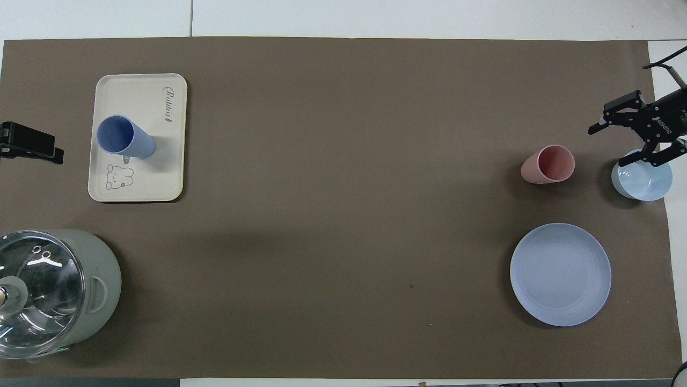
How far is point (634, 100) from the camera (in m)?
0.63
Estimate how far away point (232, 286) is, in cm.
83.8
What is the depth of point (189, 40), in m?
0.89
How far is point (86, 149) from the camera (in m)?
0.87
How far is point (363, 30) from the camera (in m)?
0.91
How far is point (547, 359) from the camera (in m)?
0.82
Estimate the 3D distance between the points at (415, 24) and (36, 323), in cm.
107.3
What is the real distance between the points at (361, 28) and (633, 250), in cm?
82.5
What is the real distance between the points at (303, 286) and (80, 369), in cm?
52.0
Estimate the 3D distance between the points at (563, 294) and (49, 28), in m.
1.39
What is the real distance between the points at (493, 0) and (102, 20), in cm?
97.4
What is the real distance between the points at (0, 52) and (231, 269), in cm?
78.4
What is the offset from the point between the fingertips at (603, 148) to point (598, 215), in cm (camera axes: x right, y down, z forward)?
7.5, 14.1, 12.3
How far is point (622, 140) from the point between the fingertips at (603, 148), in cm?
21.3
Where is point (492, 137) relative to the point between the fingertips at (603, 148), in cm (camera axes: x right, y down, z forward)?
-15.9, -4.4, 14.9
